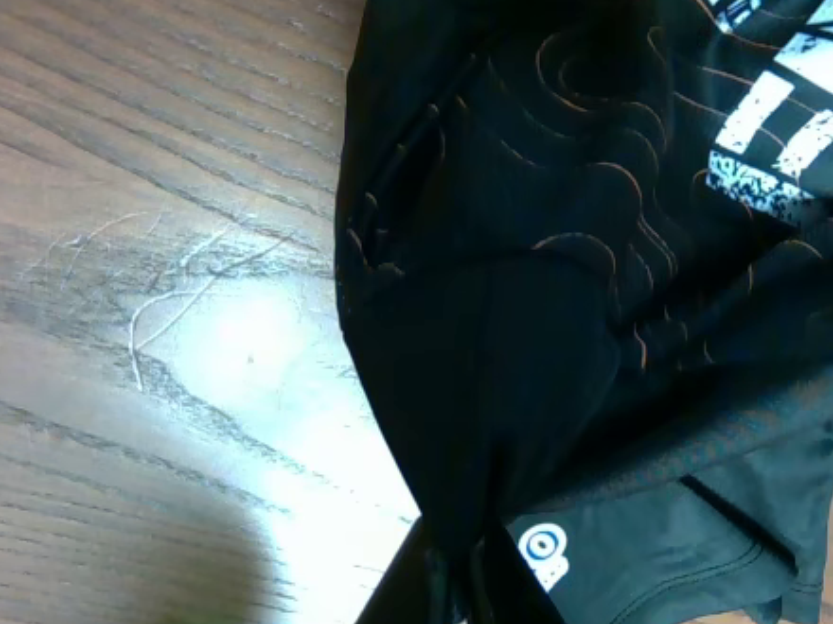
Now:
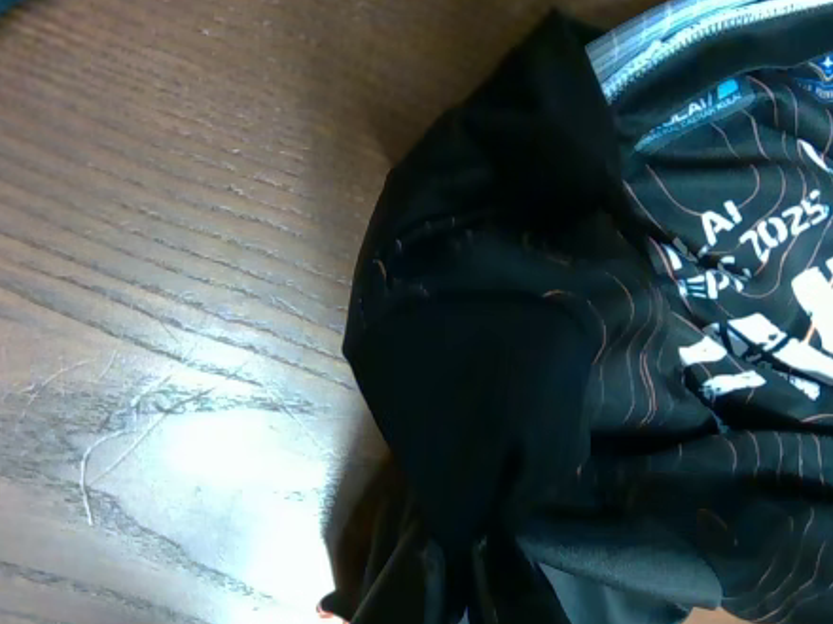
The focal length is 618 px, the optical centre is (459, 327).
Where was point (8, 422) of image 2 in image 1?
[54, 277]
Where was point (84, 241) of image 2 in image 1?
[128, 77]
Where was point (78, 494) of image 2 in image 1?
[127, 358]
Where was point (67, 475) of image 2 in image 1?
[115, 337]
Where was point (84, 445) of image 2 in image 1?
[132, 306]
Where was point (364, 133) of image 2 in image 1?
out of view
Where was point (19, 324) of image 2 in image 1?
[62, 169]
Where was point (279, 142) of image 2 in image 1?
out of view
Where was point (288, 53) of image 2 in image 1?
out of view
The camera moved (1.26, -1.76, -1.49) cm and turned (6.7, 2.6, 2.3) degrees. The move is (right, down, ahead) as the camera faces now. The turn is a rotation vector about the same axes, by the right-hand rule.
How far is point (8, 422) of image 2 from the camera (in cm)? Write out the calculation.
Same point in image 1: (54, 277)
Lens distortion: small
Corrected for the turn = (54, 277) rotated by (-6.7, -2.6, -2.3) degrees = (13, 366)
Disparity in y = 366 − 422 = -56 px
Pixels from centre = 366 − 327 = 39 px
Depth = (focal length × move down − pixels from centre × move ahead) / disparity = (618 × (-1.76) − 39 × (-1.49)) / (-56) = (-1087.68 − (-58.11)) / (-56) = -1029.57 / (-56) = 18.4 cm
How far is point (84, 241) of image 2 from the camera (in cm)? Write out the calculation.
Same point in image 1: (128, 77)
Lens distortion: small
Corrected for the turn = (128, 77) rotated by (-6.7, -2.6, -2.3) degrees = (96, 166)
Disparity in y = 166 − 241 = -75 px
Pixels from centre = 166 − 327 = -161 px
Depth = (focal length × move down − pixels from centre × move ahead) / disparity = (618 × (-1.76) − (-161) × (-1.49)) / (-75) = (-1087.68 − 239.89) / (-75) = -1327.57 / (-75) = 17.7 cm
